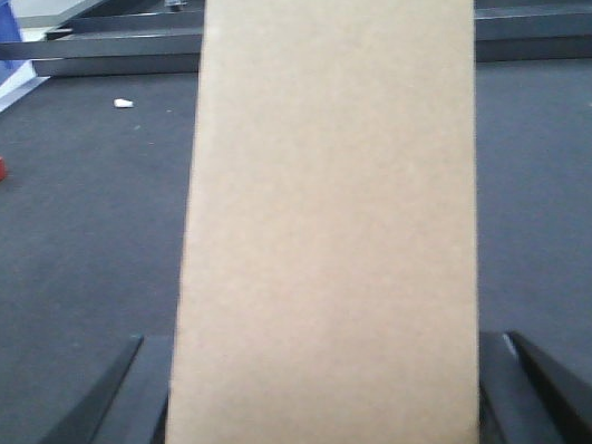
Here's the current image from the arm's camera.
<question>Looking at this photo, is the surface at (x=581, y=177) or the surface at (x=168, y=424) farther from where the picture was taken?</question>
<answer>The surface at (x=581, y=177)</answer>
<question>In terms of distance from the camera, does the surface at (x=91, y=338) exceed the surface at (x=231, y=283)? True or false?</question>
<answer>True</answer>
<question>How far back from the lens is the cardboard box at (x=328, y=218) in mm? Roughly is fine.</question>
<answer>92 mm</answer>
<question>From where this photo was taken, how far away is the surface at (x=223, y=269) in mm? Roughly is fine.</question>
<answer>92 mm</answer>
